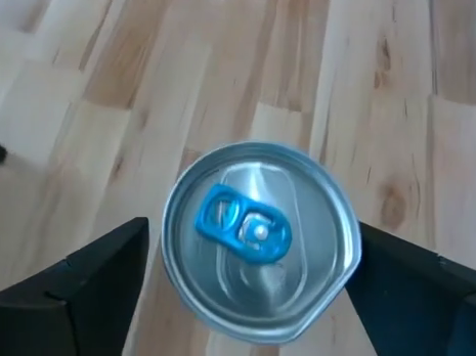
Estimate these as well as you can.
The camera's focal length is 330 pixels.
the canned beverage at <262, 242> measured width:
5.0 cm.
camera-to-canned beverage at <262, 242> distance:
8.9 cm.
